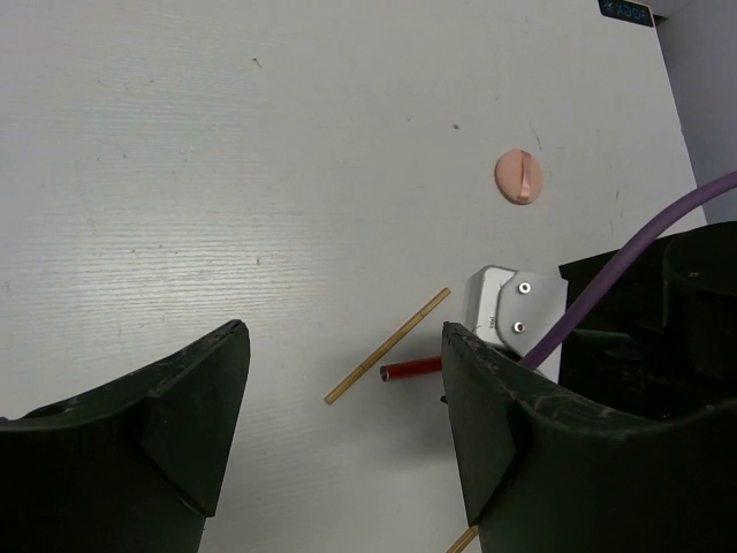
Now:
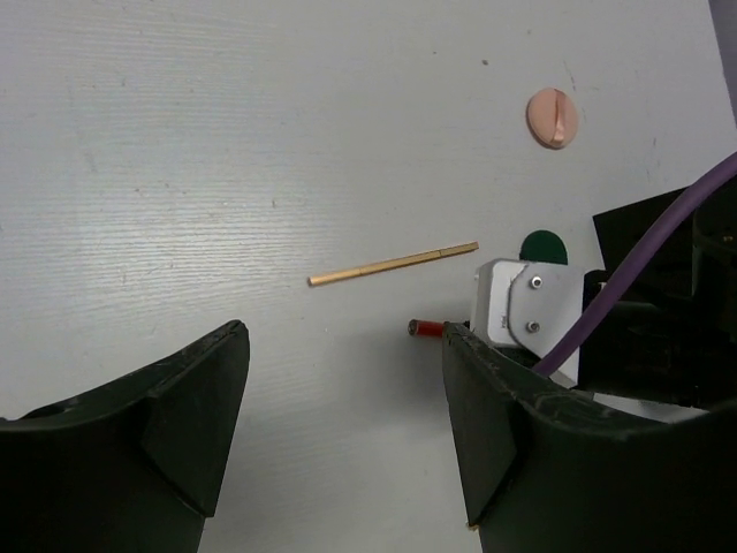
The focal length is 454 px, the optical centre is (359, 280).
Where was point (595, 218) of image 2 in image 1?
[561, 268]
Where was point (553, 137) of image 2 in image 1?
[519, 194]
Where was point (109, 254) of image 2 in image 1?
[107, 309]
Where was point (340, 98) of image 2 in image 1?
[321, 163]
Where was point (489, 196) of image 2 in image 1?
[460, 250]
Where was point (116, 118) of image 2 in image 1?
[117, 186]
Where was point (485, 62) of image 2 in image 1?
[456, 127]
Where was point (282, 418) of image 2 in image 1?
[262, 461]
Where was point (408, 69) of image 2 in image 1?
[384, 135]
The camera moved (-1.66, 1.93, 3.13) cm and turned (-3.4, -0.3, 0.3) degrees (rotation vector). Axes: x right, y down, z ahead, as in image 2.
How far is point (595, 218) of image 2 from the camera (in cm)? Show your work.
Match in image 1: (561, 268)
Lens distortion: small
Corrected for the turn = (561, 268) rotated by (3.4, 0.3, -0.3) degrees = (564, 240)
Shift in x = 564 - 595 = -31 px
Pixels from centre = 564 - 359 = 205 px
Depth = (focal length × move right - pixels from centre × move ahead) / shift = (454 × (-1.66) - 205 × 3.13) / (-31) = (-753.64 - 641.65) / (-31) = -1395.29 / (-31) = 45.0 cm
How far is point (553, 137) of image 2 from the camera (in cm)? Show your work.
Match in image 1: (519, 194)
Lens distortion: small
Corrected for the turn = (519, 194) rotated by (3.4, 0.3, -0.3) degrees = (523, 165)
Shift in x = 523 - 553 = -30 px
Pixels from centre = 523 - 359 = 164 px
Depth = (focal length × move right - pixels from centre × move ahead) / shift = (454 × (-1.66) - 164 × 3.13) / (-30) = (-753.64 - 513.32) / (-30) = -1266.96 / (-30) = 42.2 cm
